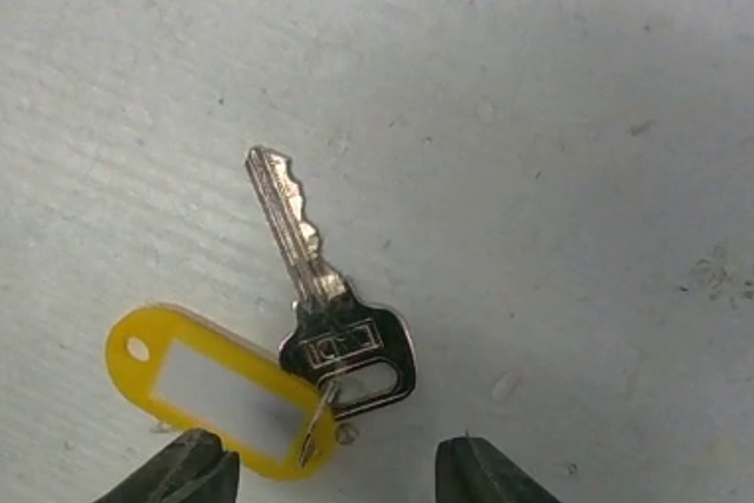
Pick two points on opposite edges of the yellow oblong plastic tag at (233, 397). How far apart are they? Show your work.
Real size ≈ 5.0 cm
Edges: (111, 331), (332, 450)
Apparent size = sqrt((332 - 111)^2 + (450 - 331)^2) = 251 px
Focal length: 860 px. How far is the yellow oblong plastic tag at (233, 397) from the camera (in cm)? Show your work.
Depth = focal length * real size / apparent size = 860 * 5.0 / 251 = 17.1 cm
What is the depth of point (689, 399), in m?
0.157
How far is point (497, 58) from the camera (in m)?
0.142
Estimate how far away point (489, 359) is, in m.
0.160
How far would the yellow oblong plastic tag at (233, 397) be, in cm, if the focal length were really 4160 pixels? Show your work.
Depth = focal length * real size / apparent size = 4160 * 5.0 / 251 = 82.9 cm
